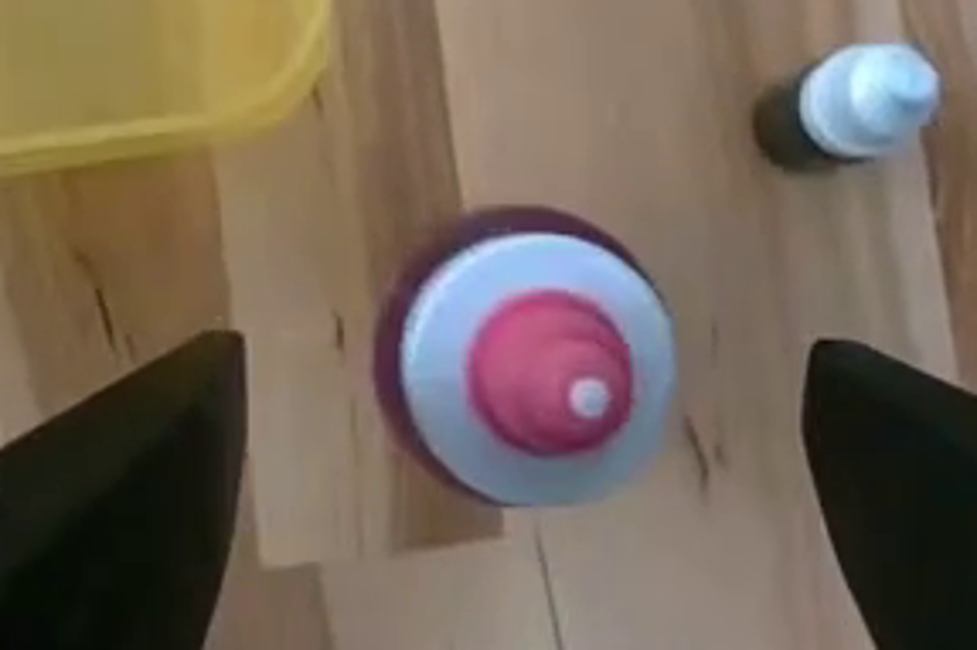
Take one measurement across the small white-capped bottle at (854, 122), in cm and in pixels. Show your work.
Real size ~ 1.7 cm
Edge pixels: (824, 62), (873, 159)
Apparent size = sqrt((873 - 824)**2 + (159 - 62)**2) = 109 px
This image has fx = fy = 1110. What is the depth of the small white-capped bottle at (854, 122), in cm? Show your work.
Distance from the camera = focal length * real size / apparent size = 1110 * 1.7 / 109 = 17.3 cm
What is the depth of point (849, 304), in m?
0.204
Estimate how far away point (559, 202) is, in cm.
20.4
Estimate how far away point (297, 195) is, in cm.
20.2
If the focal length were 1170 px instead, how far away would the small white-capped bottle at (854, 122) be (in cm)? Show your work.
Distance from the camera = focal length * real size / apparent size = 1170 * 1.7 / 109 = 18.2 cm
